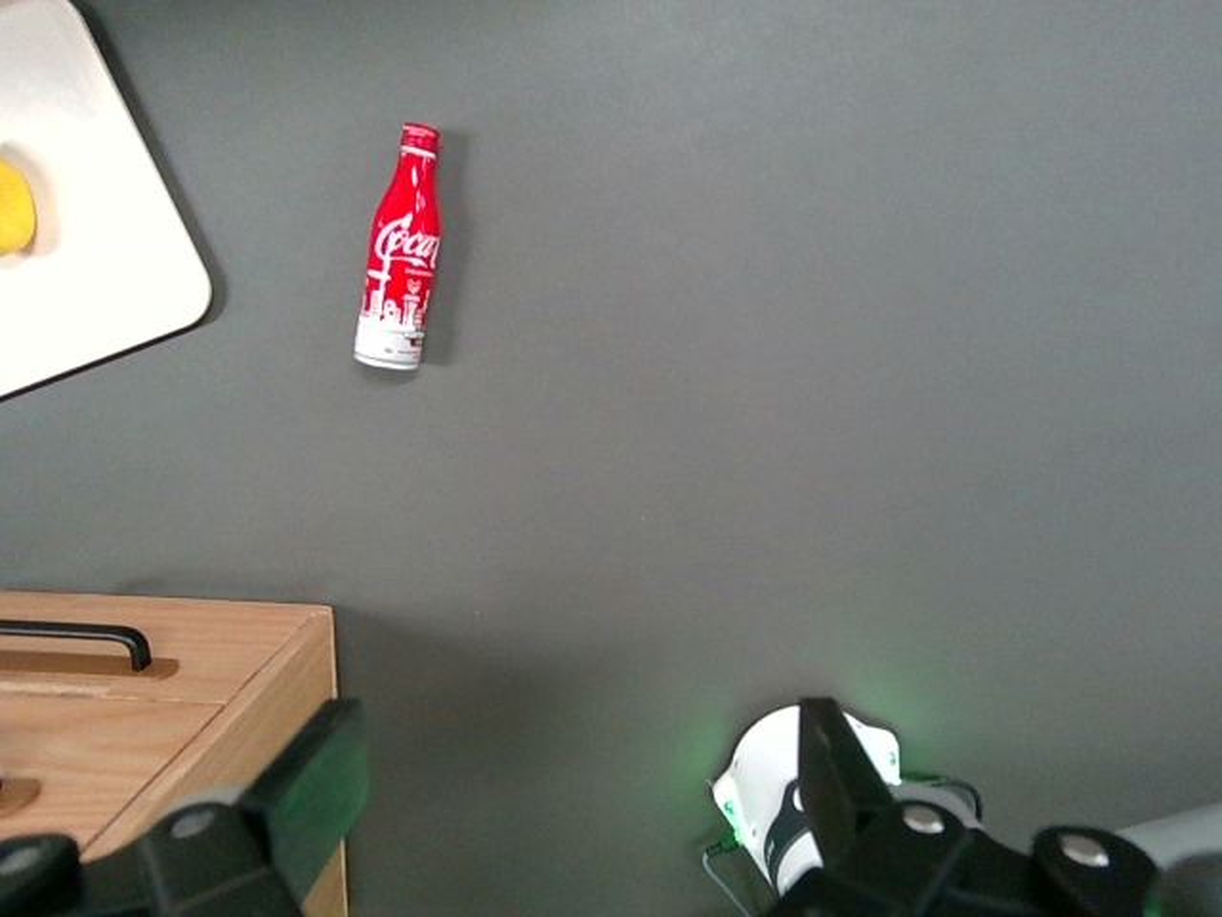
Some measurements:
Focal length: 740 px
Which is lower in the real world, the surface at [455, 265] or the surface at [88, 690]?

The surface at [455, 265]

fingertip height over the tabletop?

488 millimeters

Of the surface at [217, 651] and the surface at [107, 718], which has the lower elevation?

The surface at [217, 651]

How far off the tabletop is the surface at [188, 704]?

155 millimeters

